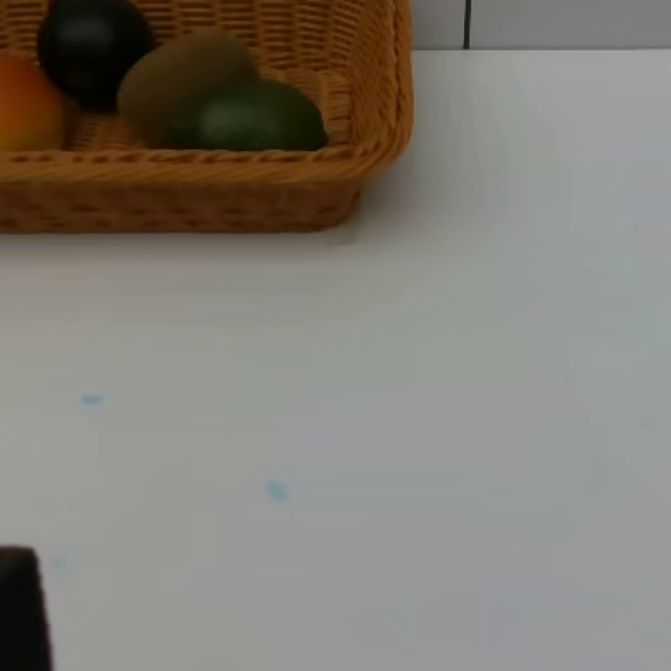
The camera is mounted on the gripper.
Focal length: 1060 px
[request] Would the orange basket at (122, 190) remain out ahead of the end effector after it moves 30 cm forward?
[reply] yes
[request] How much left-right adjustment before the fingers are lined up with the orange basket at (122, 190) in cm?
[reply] left: 13.3
